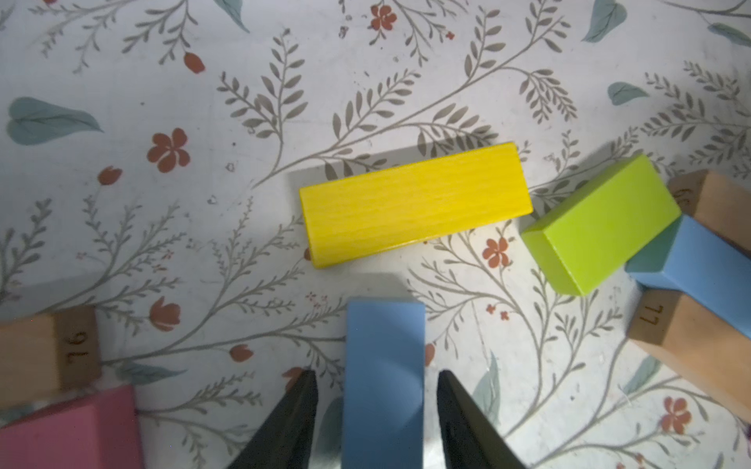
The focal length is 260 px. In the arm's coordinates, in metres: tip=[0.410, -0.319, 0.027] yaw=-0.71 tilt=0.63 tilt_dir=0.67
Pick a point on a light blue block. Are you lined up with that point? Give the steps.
Light blue block: at (384, 385)
Spot straight below the gripper: (375, 382)
Offset right in the picture ≈ 0.003 m
Offset up in the picture ≈ 0.000 m
Picture right, in the arm's axes = (cos(yaw), sin(yaw)) = (cos(-0.71), sin(-0.71)) = (0.758, -0.652)
Picture up, in the arm's axes = (-sin(yaw), cos(yaw)) = (0.652, 0.758)
Move = offset right * picture right + offset up * picture up = 0.003 * (0.758, -0.652) + 0.000 * (0.652, 0.758) = (0.002, -0.002) m
Goal = tip + move = (0.410, -0.319) + (0.002, -0.002) = (0.412, -0.321) m
Length of the move = sqrt(0.002^2 + (-0.002)^2) = 0.003 m
Lined up (within 0.02 m)? 0.003 < 0.02, so yes
